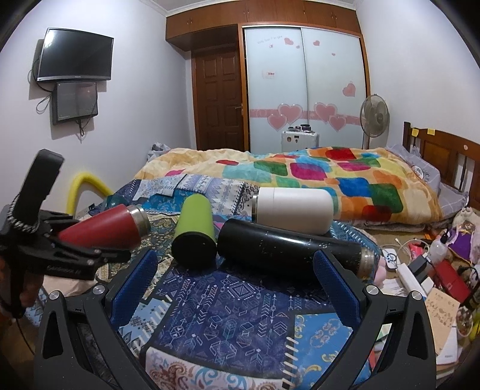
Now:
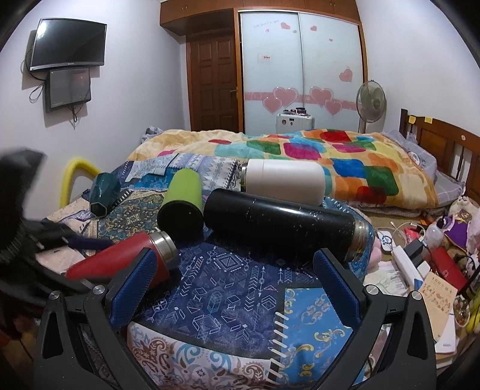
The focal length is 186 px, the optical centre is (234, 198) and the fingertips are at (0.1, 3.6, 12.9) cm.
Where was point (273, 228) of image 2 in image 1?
[285, 259]
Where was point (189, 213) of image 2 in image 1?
[203, 244]
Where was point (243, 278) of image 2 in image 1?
[256, 306]
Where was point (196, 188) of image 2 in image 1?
[207, 217]
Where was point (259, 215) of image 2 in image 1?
[272, 248]
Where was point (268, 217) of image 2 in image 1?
[280, 250]
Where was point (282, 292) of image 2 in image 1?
[292, 319]
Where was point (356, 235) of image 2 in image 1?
[362, 264]
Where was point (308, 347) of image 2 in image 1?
[316, 367]
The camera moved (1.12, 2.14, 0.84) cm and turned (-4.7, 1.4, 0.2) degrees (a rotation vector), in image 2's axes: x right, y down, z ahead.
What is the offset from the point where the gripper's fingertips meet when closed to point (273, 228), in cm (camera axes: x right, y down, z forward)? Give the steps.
Match in image 1: (285, 259)
Lens distortion: too large to triangulate
Estimated depth ≈ 20.5 cm
Right of the camera = (x - centre x) · depth / focal length = (273 - 234) · 20.5 / 186 = 4.3 cm
Down from the camera = (y - centre y) · depth / focal length = (228 - 198) · 20.5 / 186 = 3.3 cm
Offset = (right, down, depth) - fingertips = (4.3, 3.3, 20.5) - (0.1, 3.6, 12.9) = (4.2, -0.3, 7.6) cm
If I closed now, would that point be between the fingertips? no
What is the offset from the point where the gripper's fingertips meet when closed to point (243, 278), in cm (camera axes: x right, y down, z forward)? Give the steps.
Match in image 1: (256, 306)
Lens distortion: too large to triangulate
Estimated depth ≈ 19.4 cm
Right of the camera ≈ 1.0 cm
Down from the camera ≈ 8.9 cm
Offset = (right, down, depth) - fingertips = (1.0, 8.9, 19.4) - (0.1, 3.6, 12.9) = (0.9, 5.3, 6.5) cm
If I closed now, would that point be between the fingertips? no
